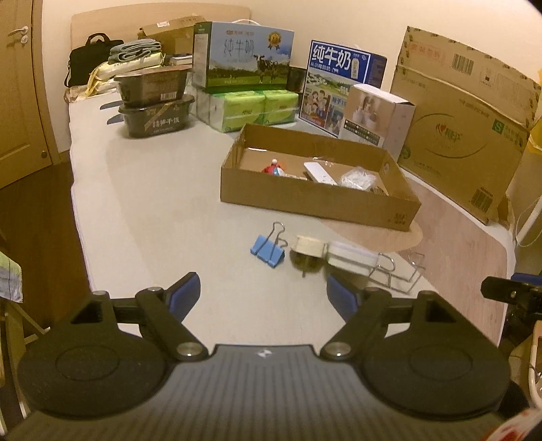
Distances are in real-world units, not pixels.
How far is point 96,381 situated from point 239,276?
26.0cm

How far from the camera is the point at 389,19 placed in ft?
2.840

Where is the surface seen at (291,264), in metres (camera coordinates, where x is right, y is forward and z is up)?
(0.035, 0.321, -0.064)

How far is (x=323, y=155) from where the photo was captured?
1.802ft

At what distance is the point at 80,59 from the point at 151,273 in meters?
1.445

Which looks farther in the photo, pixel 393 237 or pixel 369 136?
pixel 369 136

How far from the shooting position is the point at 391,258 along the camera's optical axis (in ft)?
1.141

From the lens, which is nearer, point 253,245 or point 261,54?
point 253,245

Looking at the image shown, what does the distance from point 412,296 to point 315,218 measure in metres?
0.195

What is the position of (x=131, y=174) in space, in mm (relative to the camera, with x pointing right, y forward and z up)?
(-257, 437, 78)

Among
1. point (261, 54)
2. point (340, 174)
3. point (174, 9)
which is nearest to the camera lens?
point (340, 174)

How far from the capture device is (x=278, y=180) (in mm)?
363

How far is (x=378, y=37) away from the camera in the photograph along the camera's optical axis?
3.171 ft

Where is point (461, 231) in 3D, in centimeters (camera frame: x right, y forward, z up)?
(42.3, 42.3, -3.6)

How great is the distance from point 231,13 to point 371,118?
1.626m

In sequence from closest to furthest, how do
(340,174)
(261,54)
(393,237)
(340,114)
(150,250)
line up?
(150,250), (393,237), (340,174), (261,54), (340,114)

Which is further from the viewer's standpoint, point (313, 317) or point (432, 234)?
point (432, 234)

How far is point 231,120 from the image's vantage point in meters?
0.608

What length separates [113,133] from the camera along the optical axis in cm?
57.8

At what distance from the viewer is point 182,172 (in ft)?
1.501

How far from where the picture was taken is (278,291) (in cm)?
28.7

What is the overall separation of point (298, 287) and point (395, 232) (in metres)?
0.220

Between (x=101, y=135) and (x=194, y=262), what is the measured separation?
52.7 centimetres
